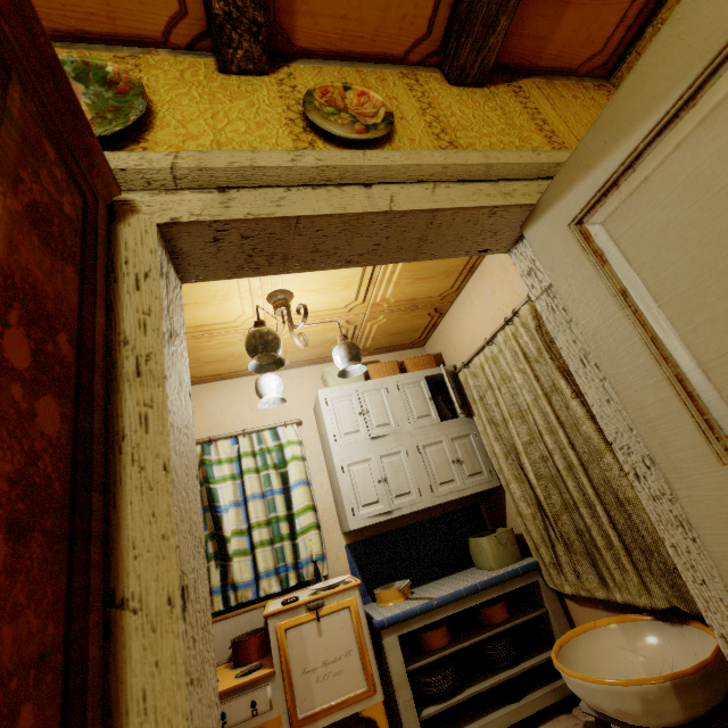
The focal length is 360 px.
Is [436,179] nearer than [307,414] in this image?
Yes

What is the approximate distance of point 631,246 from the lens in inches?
34.7

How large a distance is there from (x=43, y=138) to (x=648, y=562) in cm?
257

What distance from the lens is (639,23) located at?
1.52 m

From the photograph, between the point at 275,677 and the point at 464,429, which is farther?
the point at 464,429

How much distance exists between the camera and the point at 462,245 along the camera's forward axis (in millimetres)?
1224

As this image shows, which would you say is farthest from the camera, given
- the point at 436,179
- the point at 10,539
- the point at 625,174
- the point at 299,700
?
the point at 299,700

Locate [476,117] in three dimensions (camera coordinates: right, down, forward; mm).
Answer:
(416, -915, 1353)

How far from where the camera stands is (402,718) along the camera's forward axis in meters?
2.11

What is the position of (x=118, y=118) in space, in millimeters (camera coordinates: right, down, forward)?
(-662, -662, 983)

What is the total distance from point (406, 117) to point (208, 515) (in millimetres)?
2987

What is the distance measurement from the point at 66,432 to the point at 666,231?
118 centimetres

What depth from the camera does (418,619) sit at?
234 cm

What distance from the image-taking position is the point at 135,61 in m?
1.13

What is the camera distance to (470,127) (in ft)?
4.31

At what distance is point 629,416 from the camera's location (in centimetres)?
96

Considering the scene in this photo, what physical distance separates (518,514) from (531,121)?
2.50 m

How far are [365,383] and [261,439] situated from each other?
3.39ft

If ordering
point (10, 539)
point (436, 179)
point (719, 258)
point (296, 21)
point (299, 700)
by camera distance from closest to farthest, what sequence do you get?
point (10, 539) → point (719, 258) → point (436, 179) → point (296, 21) → point (299, 700)

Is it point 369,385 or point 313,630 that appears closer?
point 313,630

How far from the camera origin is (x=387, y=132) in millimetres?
1147

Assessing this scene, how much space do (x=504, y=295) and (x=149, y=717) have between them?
2.69m

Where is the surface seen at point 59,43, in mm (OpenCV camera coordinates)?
(-925, -973, 1106)
